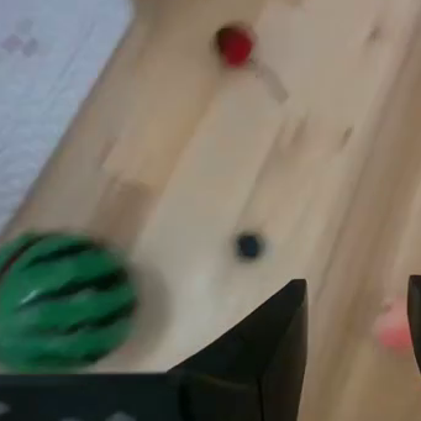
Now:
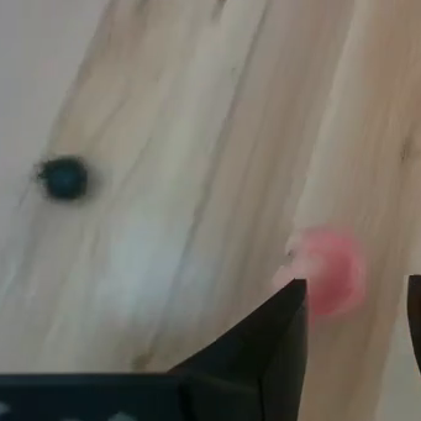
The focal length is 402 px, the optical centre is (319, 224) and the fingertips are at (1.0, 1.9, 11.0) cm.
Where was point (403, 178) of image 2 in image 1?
out of view
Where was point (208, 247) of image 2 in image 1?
[330, 299]
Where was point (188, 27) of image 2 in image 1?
[324, 152]
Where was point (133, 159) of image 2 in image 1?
[288, 236]
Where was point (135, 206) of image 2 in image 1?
[287, 267]
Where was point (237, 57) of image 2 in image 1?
[354, 173]
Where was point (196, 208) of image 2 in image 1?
[324, 269]
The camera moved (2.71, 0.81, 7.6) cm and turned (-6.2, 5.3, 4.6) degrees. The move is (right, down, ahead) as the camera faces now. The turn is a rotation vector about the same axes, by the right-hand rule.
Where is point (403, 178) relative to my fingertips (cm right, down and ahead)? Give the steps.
Match in image 1: out of view, so can't triangulate
Depth ≈ 15.3 cm
Right of the camera = (x - centre x) · depth / focal length = (403 - 319) · 15.3 / 402 = 3.2 cm
Down from the camera = (y - centre y) · depth / focal length = (178 - 224) · 15.3 / 402 = -1.8 cm
From the fingertips = (right, down, depth) - fingertips = (3.2, -1.8, 15.3) - (1.0, 1.9, 11.0) = (2.2, -3.7, 4.3) cm
Between the fingers? no
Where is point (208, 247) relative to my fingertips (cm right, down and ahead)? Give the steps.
Match in image 1: (330, 299)
Lens distortion: small
Corrected for the turn = (330, 299) rotated by (6.2, -5.3, -4.6) degrees = (297, 255)
Disparity in x = 297 - 208 = 89 px
Pixels from centre = 297 - 319 = -22 px
Depth = (focal length · move right - pixels from centre · move ahead) / disparity = (402 · 2.71 - (-22) · 7.6) / 89 = (1089.42 - (-167.2)) / 89 = 1256.62 / 89 = 14.1 cm
Right of the camera = (x - centre x) · depth / focal length = (208 - 319) · 14.1 / 402 = -3.9 cm
Down from the camera = (y - centre y) · depth / focal length = (247 - 224) · 14.1 / 402 = 0.8 cm
From the fingertips = (right, down, depth) - fingertips = (-3.9, 0.8, 14.1) - (1.0, 1.9, 11.0) = (-4.9, -1.1, 3.1) cm
Between the fingers? no
